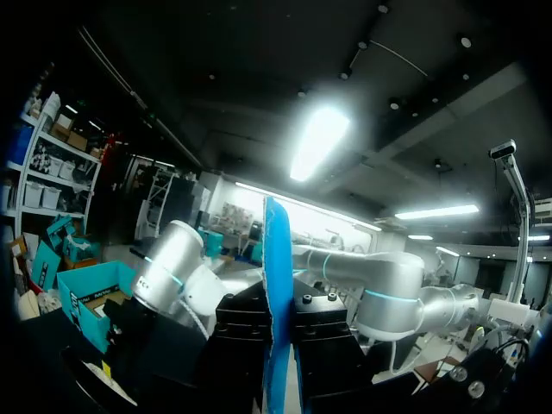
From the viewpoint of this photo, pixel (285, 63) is 180.4 centimetres away.
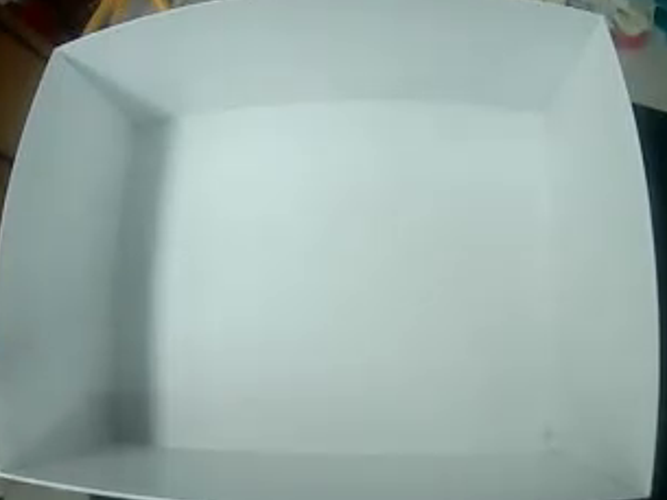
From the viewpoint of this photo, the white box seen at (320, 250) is 35.8 centimetres away.
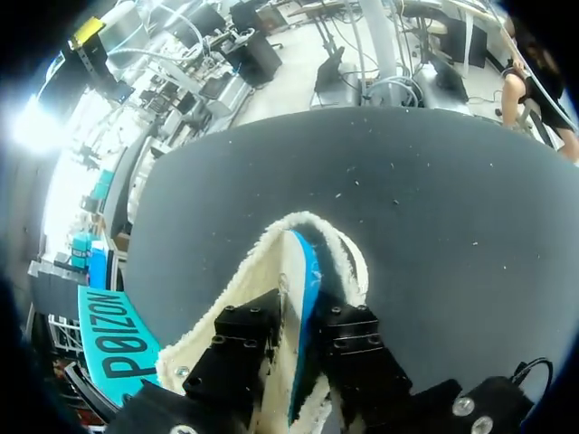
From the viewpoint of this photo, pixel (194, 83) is 131.4 centimetres away.
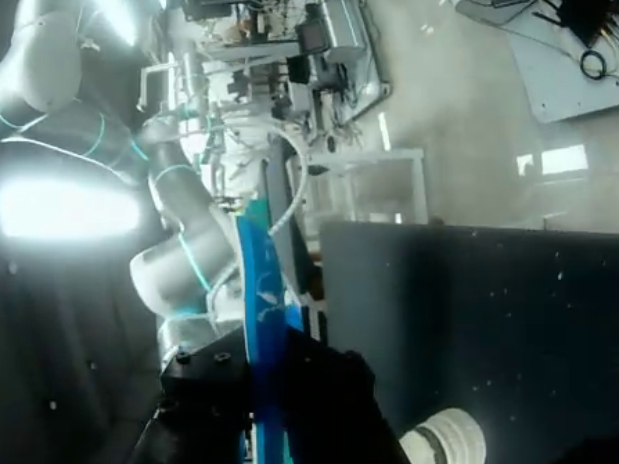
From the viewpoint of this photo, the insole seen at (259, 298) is 9.2 centimetres away.
